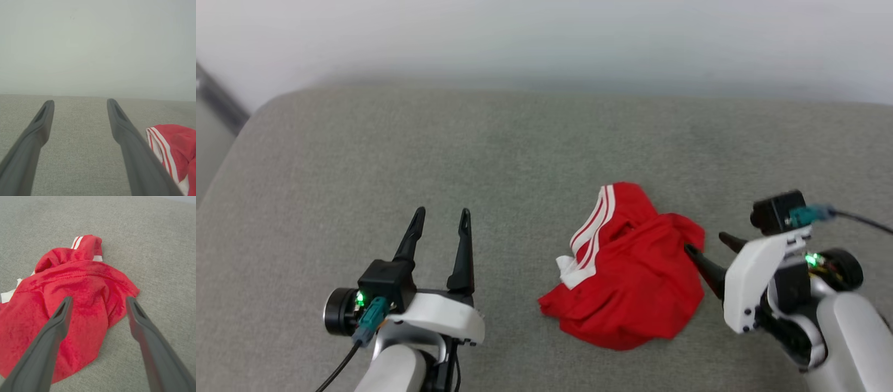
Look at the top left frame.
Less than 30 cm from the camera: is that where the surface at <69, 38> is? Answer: Nope.
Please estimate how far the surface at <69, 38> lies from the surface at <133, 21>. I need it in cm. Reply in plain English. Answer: Between the surface at <69, 38> and the surface at <133, 21>, the distance is 26.5 cm.
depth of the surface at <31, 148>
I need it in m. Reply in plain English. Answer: The z-distance from the camera to the surface at <31, 148> is 0.065 m.
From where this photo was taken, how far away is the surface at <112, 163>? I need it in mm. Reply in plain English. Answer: Relative to the camera, the surface at <112, 163> sits at a depth of 243 mm.
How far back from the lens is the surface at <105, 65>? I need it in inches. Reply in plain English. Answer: The surface at <105, 65> lies at roughly 23.3 in from the camera.
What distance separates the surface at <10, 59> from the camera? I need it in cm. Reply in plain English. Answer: The surface at <10, 59> lies at roughly 52.3 cm from the camera.
